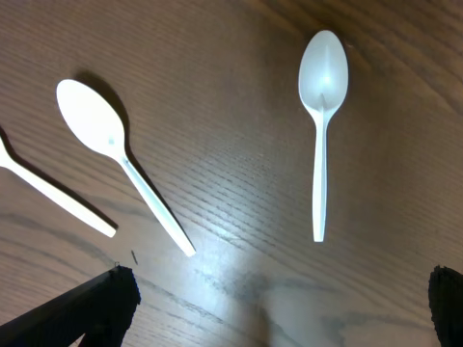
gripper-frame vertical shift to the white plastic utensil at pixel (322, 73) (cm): 4 up
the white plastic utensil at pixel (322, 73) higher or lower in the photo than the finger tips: higher
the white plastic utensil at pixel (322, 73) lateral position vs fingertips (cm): 3 right
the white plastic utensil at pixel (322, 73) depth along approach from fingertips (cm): 17
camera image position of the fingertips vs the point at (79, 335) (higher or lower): higher
